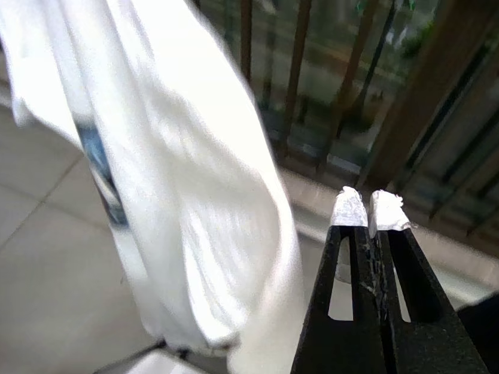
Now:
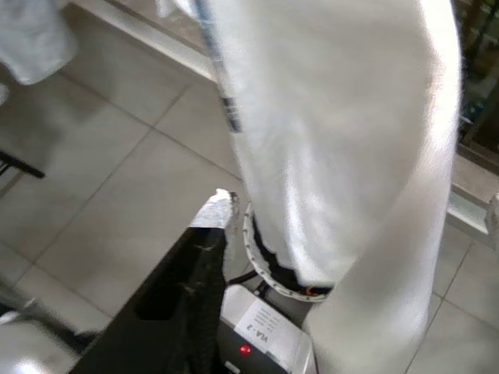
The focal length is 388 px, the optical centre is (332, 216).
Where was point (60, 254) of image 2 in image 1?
out of view
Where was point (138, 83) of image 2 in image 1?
[22, 156]
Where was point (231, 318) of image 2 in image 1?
out of view
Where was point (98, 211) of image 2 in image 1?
out of view
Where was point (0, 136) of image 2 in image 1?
out of view
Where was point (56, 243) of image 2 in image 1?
out of view
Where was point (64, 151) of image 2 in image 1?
out of view
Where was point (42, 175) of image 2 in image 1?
out of view
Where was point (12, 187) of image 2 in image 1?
out of view
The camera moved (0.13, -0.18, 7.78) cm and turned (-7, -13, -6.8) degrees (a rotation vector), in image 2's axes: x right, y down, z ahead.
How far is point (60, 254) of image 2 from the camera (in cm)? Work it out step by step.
Match in image 1: out of view, so can't triangulate
Estimated depth: about 126.8 cm
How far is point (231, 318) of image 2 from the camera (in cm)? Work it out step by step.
Match in image 1: out of view, so can't triangulate
Estimated depth: about 96.2 cm
